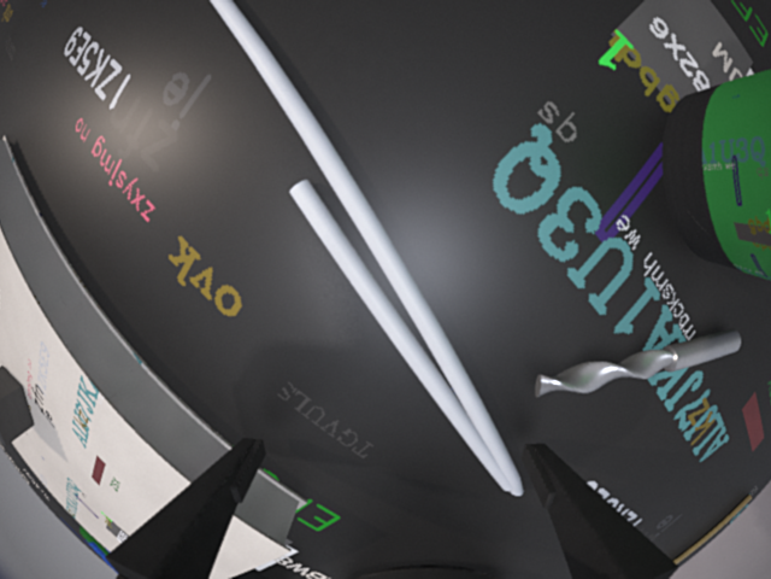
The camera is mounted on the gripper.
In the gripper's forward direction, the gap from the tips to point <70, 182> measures 9 mm.
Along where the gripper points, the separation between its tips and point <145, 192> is 8 mm.
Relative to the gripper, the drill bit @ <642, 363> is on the right.
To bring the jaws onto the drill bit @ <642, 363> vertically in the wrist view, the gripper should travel 24 mm up.
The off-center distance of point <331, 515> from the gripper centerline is 20 mm left.
